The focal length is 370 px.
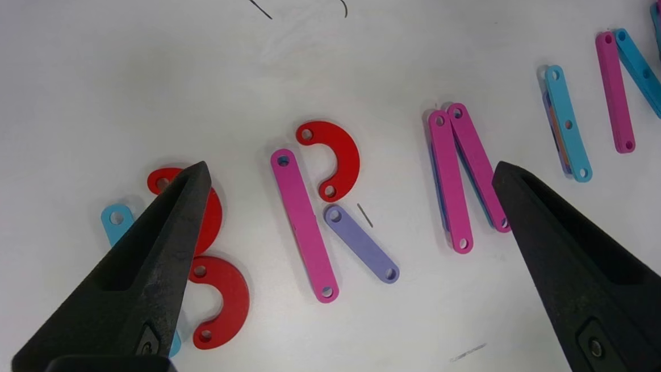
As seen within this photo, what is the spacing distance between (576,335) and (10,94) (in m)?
0.345

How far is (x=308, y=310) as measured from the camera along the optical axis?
0.306 meters

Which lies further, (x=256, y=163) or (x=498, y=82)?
(x=498, y=82)

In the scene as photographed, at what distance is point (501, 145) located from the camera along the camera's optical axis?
35.5 cm

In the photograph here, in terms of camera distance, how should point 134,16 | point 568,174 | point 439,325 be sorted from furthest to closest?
point 568,174, point 439,325, point 134,16

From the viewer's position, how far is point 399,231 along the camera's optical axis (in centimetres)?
32.7

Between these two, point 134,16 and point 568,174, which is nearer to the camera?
point 134,16

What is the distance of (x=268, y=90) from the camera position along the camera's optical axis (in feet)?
0.978

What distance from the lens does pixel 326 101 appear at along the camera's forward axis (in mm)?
310

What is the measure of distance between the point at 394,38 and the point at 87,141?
263 mm

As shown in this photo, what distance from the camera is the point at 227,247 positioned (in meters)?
0.289

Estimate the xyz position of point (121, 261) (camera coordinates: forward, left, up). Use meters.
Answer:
(0.081, 0.047, -0.017)

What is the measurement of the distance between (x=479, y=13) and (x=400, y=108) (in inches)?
4.98

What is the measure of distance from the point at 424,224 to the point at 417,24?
0.181m

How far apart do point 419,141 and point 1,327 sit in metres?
0.350

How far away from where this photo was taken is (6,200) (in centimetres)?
25.2

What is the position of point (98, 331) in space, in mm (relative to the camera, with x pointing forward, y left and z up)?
(66, 43, -27)

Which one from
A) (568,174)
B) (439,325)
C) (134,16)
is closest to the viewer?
(134,16)

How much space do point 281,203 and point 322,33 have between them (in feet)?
0.484

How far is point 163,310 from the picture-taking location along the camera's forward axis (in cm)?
8.5

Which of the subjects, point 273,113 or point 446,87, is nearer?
point 273,113

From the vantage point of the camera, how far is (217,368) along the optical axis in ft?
0.941

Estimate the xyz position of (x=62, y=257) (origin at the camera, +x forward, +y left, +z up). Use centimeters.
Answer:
(26.0, 19.5, -5.2)
